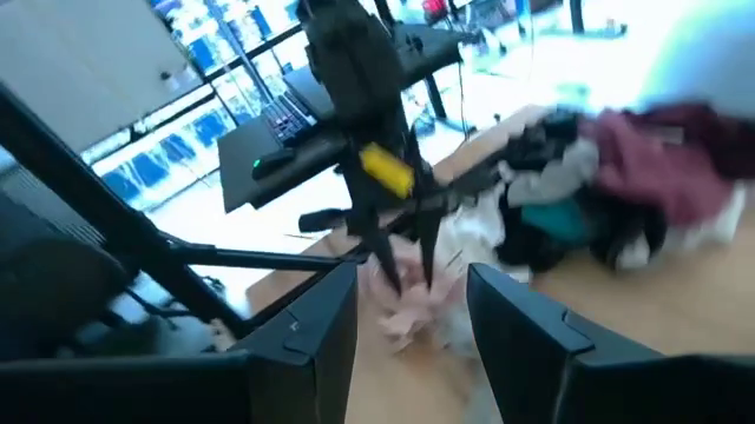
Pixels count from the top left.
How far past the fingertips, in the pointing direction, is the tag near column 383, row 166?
Approx. 21.0 centimeters.
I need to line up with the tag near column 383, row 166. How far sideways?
About 1.2 centimeters left, I think.
